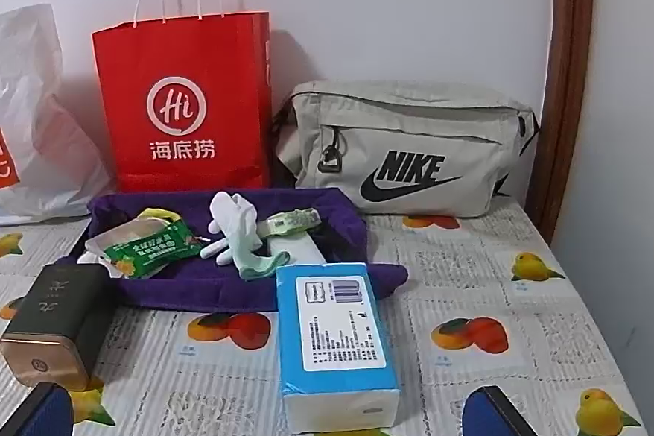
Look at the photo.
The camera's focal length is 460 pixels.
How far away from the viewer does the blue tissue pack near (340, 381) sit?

It's about 329 mm away.

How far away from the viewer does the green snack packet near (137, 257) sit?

It's about 501 mm away.

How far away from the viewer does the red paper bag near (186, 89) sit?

It's about 586 mm away.

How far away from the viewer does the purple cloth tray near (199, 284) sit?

It's about 467 mm away.

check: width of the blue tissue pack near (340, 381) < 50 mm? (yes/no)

no

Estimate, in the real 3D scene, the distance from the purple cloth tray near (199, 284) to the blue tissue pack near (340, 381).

Straight line: 197 mm.

